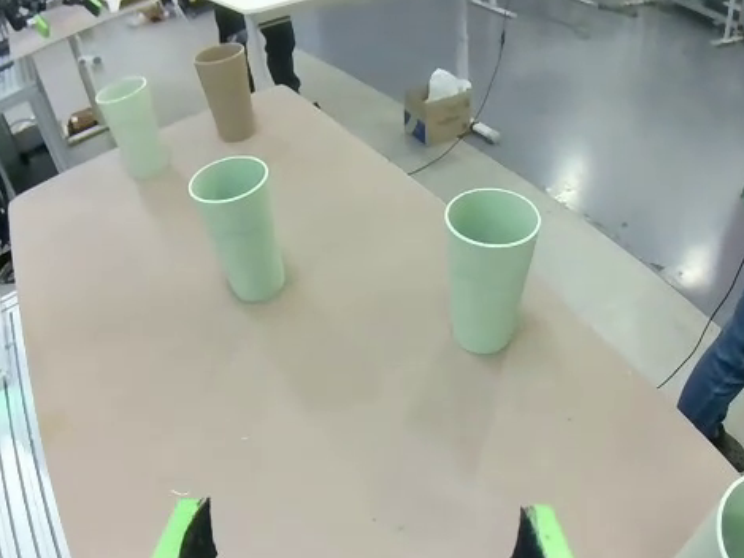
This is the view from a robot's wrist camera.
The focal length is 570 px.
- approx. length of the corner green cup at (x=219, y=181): 0.17m
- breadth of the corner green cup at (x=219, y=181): 0.07m
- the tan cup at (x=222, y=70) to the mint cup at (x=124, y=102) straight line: 0.17m
